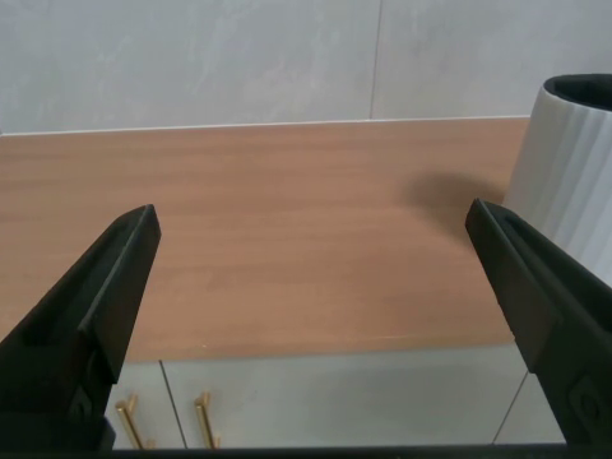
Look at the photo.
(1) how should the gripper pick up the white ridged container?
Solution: open wide around its sides and close gently, keeping it upright.
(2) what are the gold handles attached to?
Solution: the pale cabinet fronts
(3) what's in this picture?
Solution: a mostly bare wooden counter above pale cabinets with gold handles, with a white ridged container on the right and black gripper fingers at the edges.
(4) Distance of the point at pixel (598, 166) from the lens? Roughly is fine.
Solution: The depth at the point at pixel (598, 166) is 35 cm.
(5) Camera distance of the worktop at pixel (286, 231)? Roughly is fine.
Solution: The z-distance from the camera to the worktop at pixel (286, 231) is 54 cm.
